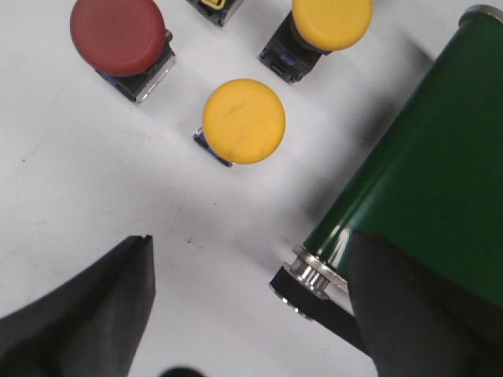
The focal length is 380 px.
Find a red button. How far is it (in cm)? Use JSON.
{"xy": [118, 34], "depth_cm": 16.1}
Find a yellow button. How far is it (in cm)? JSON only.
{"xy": [244, 117], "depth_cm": 17.1}
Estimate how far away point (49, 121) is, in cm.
22.6
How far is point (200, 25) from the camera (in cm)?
23.9
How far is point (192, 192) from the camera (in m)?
0.242
